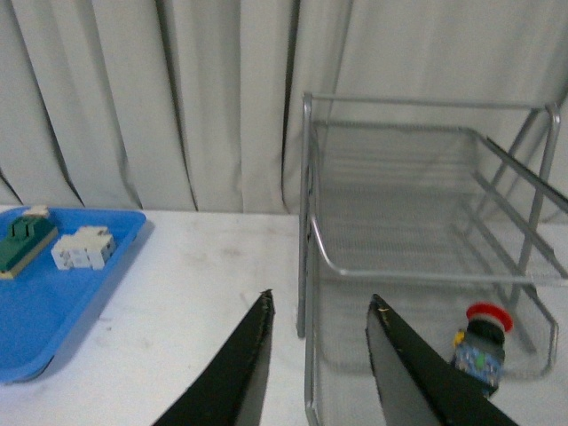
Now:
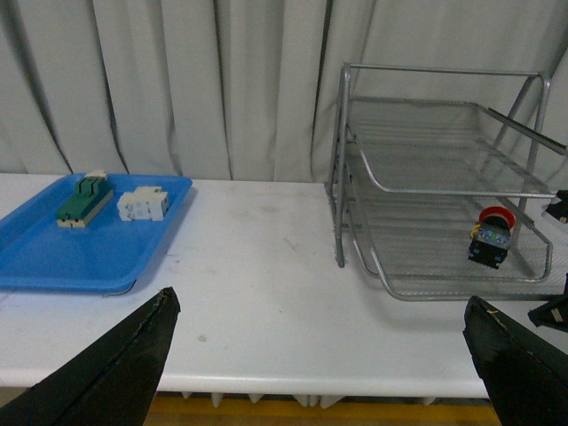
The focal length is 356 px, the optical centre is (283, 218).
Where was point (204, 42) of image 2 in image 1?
[149, 62]
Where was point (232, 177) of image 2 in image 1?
[196, 208]
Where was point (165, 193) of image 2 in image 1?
[109, 237]
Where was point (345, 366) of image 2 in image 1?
out of view
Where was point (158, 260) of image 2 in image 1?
[87, 326]
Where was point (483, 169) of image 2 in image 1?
[479, 209]
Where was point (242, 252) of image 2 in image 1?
[188, 315]
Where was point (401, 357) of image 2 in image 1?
out of view
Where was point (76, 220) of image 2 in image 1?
[3, 271]
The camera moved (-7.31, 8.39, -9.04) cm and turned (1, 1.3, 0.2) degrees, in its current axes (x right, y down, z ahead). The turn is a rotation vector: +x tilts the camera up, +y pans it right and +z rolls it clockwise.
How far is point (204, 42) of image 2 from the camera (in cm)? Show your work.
Match in image 1: (149, 62)
Lens distortion: small
Without the rotation = (149, 62) rotated by (-1, -1.3, -0.2) degrees = (140, 68)
Parallax in x = 140 - 204 = -64 px
Pixels from centre = 140 - 283 = -143 px
Depth = (focal length · move right - pixels from centre · move ahead) / parallax = (356 · (-7.31) - (-143) · (-9.04)) / (-64) = (-2602.36 - 1292.72) / (-64) = -3895.08 / (-64) = 60.9 cm
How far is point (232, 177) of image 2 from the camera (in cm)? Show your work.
Match in image 1: (196, 208)
Lens distortion: small
Without the rotation = (196, 208) rotated by (-1, -1.3, -0.2) degrees = (187, 214)
Parallax in x = 187 - 232 = -45 px
Pixels from centre = 187 - 283 = -96 px
Depth = (focal length · move right - pixels from centre · move ahead) / parallax = (356 · (-7.31) - (-96) · (-9.04)) / (-45) = (-2602.36 - 867.84) / (-45) = -3470.2 / (-45) = 77.1 cm
